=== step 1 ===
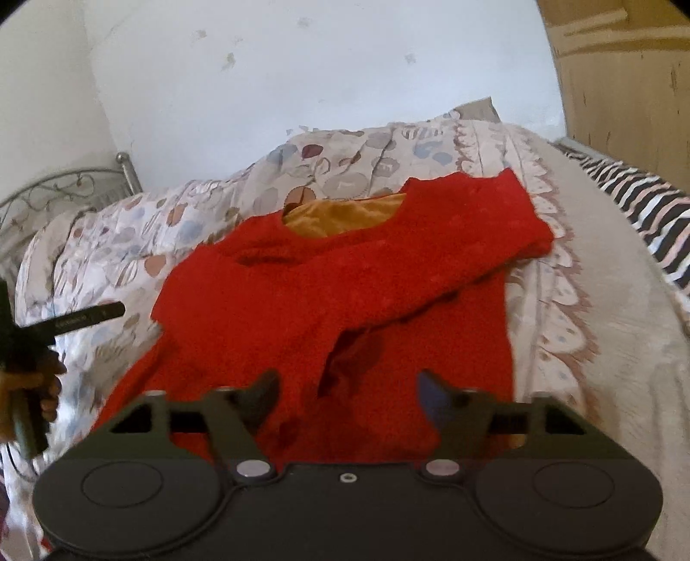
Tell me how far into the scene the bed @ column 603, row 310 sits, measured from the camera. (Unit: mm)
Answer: 172
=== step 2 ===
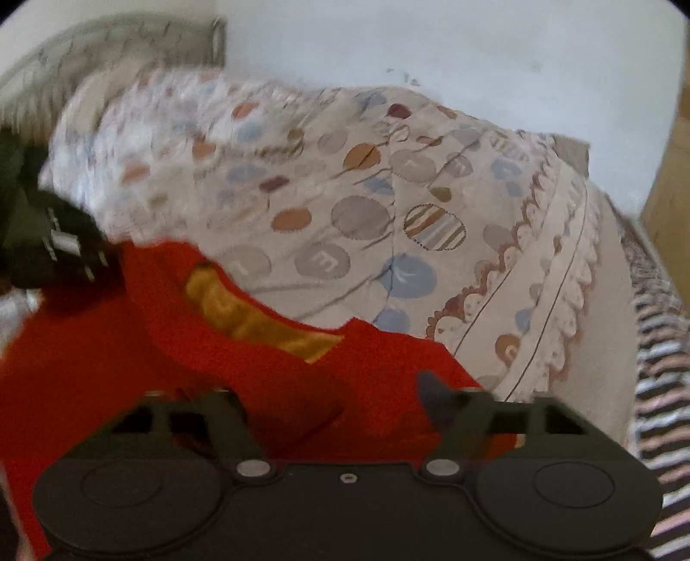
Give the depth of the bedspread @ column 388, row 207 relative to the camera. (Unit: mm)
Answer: 384
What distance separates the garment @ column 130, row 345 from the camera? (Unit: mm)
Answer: 168
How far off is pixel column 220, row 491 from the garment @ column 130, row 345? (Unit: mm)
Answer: 168
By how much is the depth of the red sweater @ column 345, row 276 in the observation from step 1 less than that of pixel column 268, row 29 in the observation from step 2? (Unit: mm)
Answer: 926
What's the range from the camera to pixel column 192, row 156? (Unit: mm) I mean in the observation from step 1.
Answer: 1435
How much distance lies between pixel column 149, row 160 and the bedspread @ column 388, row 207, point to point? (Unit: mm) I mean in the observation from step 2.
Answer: 456
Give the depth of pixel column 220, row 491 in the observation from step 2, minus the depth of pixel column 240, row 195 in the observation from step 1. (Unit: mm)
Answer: -509
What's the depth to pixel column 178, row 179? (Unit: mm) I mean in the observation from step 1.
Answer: 1529
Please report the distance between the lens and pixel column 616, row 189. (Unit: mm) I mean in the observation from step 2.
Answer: 879
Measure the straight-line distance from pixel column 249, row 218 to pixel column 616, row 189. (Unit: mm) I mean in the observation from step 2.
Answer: 1308
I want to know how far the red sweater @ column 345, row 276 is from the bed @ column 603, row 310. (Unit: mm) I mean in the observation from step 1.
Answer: 210
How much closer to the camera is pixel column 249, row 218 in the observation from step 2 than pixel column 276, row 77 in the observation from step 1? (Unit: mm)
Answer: 773
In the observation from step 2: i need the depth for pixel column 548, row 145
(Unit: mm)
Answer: 758
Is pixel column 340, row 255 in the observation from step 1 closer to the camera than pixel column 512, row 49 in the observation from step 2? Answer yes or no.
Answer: Yes
